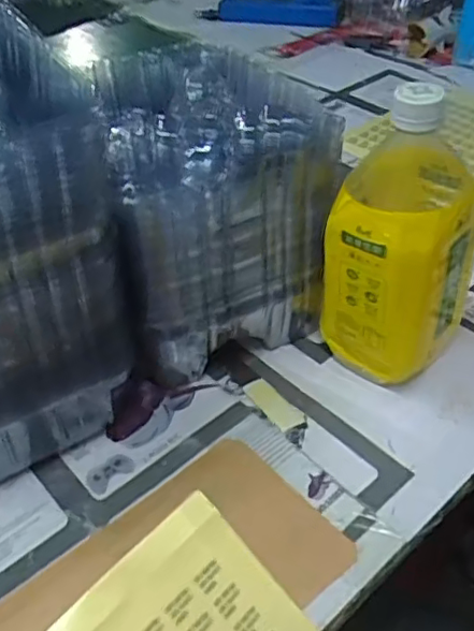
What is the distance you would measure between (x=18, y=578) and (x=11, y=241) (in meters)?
0.196

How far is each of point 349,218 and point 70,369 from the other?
0.633ft

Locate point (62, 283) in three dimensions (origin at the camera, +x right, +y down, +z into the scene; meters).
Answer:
(-0.093, -0.017, 0.344)

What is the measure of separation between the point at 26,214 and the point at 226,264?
0.148m

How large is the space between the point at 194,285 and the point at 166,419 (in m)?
0.102

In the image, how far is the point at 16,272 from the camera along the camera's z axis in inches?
12.64

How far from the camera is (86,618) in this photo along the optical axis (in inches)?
12.61

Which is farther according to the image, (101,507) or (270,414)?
(270,414)

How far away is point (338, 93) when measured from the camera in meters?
0.850

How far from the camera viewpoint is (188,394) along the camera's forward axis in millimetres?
474

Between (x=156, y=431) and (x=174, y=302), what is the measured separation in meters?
0.095

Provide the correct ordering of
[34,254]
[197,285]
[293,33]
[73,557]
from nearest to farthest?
[34,254], [73,557], [197,285], [293,33]

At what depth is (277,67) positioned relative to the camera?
89.0cm

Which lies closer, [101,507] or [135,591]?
[135,591]

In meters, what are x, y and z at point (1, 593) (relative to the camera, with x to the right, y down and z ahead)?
(-0.131, 0.154, 0.365)

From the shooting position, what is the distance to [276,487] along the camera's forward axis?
41.5cm

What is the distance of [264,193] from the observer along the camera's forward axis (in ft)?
1.312

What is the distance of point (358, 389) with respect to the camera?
0.478 metres

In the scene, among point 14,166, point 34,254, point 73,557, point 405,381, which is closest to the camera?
point 14,166

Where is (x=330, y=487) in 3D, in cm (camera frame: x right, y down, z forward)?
(5.9, 10.8, 41.6)

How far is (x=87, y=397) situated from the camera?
15.99 inches

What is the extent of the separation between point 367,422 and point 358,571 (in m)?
0.108

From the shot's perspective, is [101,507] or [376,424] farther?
[376,424]
